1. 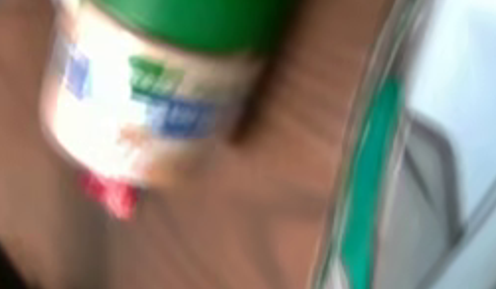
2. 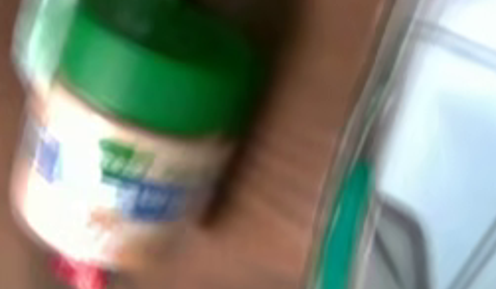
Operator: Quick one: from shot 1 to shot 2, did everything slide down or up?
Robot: down
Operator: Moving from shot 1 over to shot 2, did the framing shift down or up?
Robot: up
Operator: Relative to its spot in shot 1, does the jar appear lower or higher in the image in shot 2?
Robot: lower
